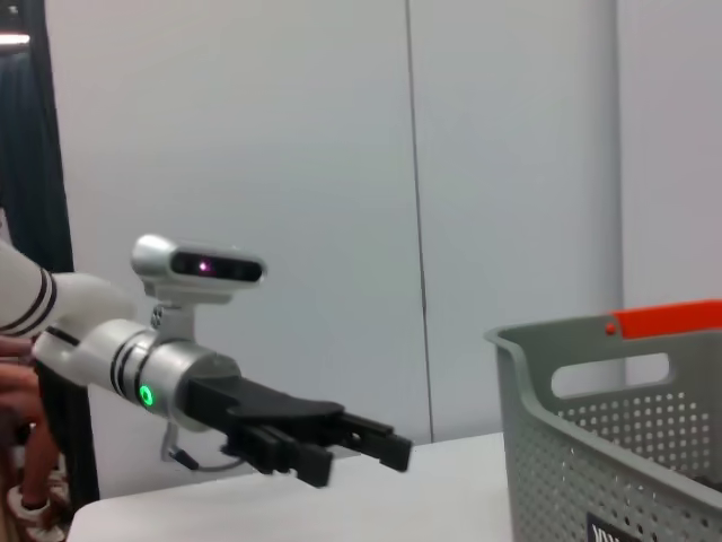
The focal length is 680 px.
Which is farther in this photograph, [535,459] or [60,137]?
[60,137]

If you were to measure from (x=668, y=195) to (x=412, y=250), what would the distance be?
29.8 centimetres

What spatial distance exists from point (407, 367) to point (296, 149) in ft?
0.978

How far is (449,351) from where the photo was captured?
0.860 metres

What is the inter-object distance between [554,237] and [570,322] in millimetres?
348

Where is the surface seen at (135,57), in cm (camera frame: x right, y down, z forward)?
(-24.4, -22.7, 72.4)

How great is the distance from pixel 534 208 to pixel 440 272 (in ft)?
0.477

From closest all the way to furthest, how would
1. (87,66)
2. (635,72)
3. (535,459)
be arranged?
(535,459)
(87,66)
(635,72)

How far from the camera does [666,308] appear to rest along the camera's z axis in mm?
569

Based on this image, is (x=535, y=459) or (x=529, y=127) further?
(x=529, y=127)

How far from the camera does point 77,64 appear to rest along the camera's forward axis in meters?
0.712

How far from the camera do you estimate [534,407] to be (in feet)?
1.414

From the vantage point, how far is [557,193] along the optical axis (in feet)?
2.841

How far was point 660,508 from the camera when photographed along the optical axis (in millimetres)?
330

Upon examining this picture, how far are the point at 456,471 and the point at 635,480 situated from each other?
419mm

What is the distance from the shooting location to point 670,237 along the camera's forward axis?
2.587 ft

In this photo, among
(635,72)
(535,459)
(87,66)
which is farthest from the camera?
(635,72)

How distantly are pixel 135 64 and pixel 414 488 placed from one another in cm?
52.9

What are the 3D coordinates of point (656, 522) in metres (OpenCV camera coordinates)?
(0.140, 0.121, 0.335)

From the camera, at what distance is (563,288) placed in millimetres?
886

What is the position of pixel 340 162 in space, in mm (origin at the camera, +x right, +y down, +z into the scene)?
(-33, -129, 792)

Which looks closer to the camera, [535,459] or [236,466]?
[535,459]

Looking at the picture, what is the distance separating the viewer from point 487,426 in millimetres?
883
